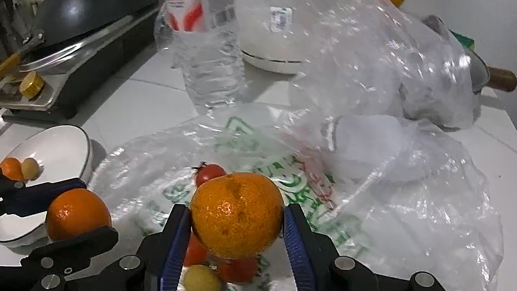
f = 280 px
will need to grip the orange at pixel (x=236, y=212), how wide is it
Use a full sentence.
From the image, the width of the orange at pixel (x=236, y=212) is estimated at 3.9cm.
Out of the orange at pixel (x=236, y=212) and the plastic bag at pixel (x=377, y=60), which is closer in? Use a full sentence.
Comparing the orange at pixel (x=236, y=212) with the plastic bag at pixel (x=377, y=60), the nearer to the camera is the orange.
